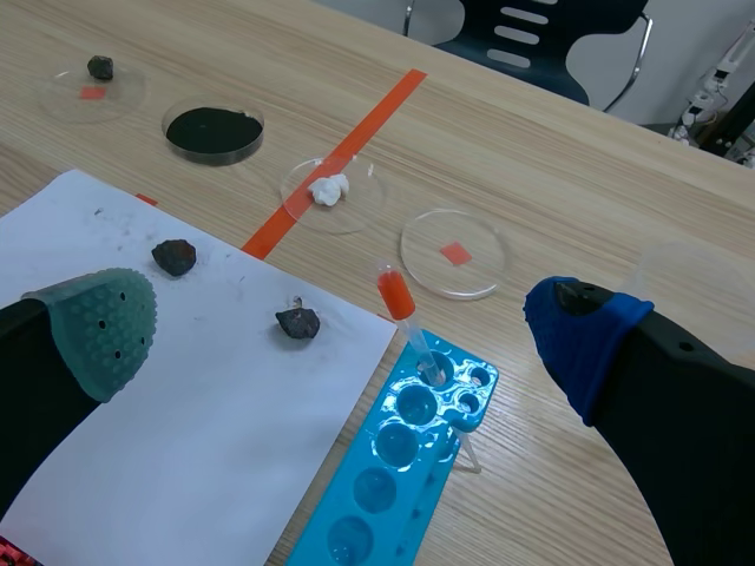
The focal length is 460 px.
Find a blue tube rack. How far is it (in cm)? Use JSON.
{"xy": [371, 518], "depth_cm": 20.2}
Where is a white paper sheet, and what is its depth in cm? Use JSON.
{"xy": [186, 472], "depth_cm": 25.8}
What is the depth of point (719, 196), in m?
0.479
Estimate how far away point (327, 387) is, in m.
0.299
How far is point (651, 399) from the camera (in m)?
0.078
